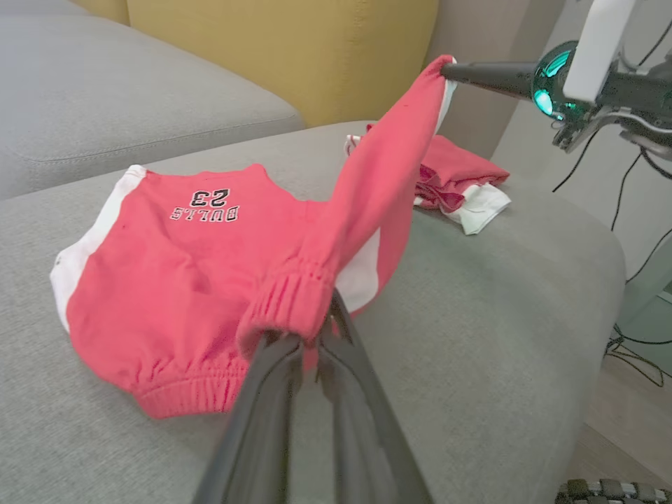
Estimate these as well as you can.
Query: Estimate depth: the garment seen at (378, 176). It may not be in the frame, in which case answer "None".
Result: roughly 5.9 inches
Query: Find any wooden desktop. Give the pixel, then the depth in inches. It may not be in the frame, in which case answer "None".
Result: None
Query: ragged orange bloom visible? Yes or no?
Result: no
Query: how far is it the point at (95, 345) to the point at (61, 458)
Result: roughly 2.2 inches
